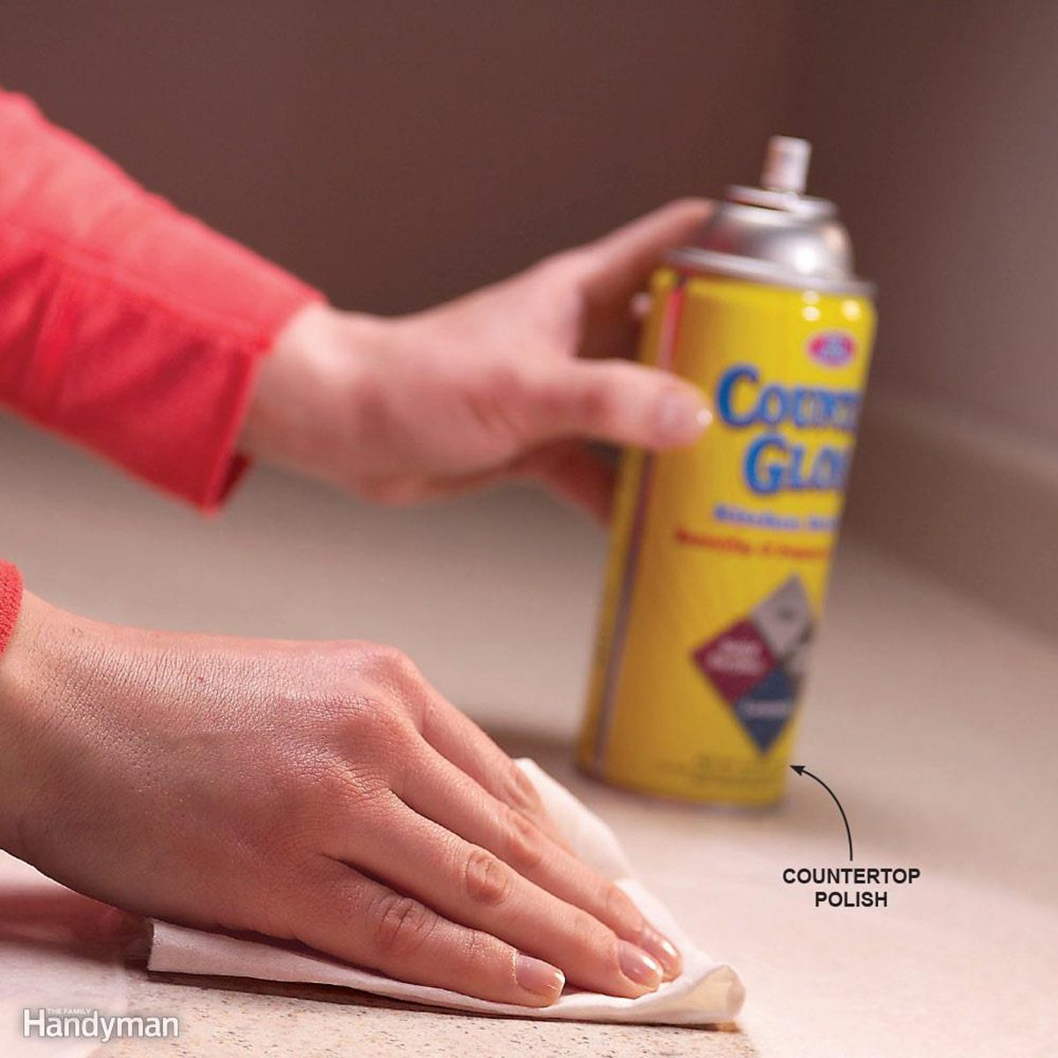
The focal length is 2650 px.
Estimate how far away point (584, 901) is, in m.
0.645
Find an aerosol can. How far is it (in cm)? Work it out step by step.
Location: (732, 502)
Opposite edges: (679, 793), (800, 142)
Apparent size = sqrt((800 - 679)^2 + (793 - 142)^2) = 662 px
Real size ≈ 20.6 cm
Distance from the camera = focal length * real size / apparent size = 2650 * 20.6 / 662 = 82.5 cm
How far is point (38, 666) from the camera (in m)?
0.618
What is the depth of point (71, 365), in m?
0.911
